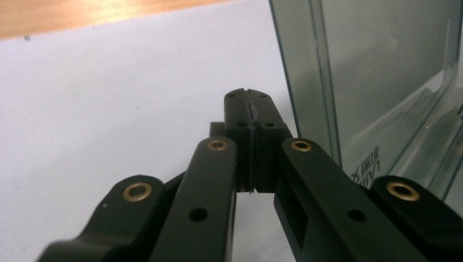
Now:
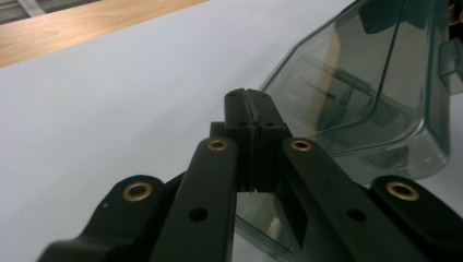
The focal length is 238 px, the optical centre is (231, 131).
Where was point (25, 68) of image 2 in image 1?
[91, 36]
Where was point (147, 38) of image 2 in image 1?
[249, 22]
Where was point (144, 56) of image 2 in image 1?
[245, 46]
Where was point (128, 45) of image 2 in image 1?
[224, 26]
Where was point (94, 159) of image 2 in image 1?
hidden
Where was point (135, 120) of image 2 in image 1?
hidden
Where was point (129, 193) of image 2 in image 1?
on the gripper
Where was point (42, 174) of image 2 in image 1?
hidden
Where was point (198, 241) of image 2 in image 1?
on the gripper
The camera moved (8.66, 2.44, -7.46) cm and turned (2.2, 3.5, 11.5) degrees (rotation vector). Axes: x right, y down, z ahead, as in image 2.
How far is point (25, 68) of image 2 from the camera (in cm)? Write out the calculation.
Same point in image 1: (91, 36)
Lens distortion: small
With the camera's turn undone = (91, 36) rotated by (-2.2, -3.5, -11.5) degrees = (57, 75)
Shift in x = 57 - 25 = 32 px
Pixels from centre = 57 - 231 = -174 px
Depth = (focal length × move right - pixels from centre × move ahead) / shift = (238 × 8.66 - (-174) × (-7.46)) / 32 = (2061.08 - 1298.04) / 32 = 763.04 / 32 = 23.8 cm
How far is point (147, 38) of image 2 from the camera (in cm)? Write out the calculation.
Same point in image 1: (249, 22)
Lens distortion: small
With the camera's turn undone = (249, 22) rotated by (-2.2, -3.5, -11.5) degrees = (214, 33)
Shift in x = 214 - 147 = 67 px
Pixels from centre = 214 - 231 = -17 px
Depth = (focal length × move right - pixels from centre × move ahead) / shift = (238 × 8.66 - (-17) × (-7.46)) / 67 = (2061.08 - 126.82) / 67 = 1934.26 / 67 = 28.9 cm
